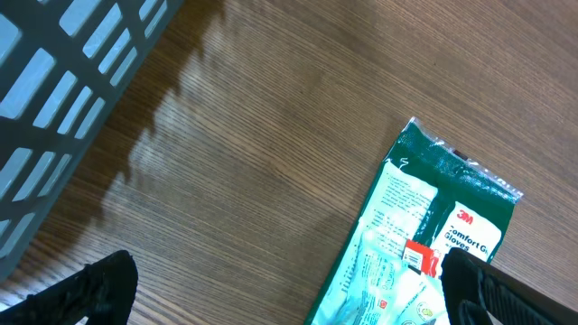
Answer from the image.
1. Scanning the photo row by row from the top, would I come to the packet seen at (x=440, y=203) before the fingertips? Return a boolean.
True.
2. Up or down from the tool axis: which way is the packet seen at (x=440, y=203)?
You'd move down.
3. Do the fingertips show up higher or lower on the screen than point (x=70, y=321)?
In the picture, the fingertips appear higher than point (x=70, y=321).
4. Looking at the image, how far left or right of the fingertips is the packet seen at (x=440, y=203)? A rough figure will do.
Just about 13 centimetres to the right.
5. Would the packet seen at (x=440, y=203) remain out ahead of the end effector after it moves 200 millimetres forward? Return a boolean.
False
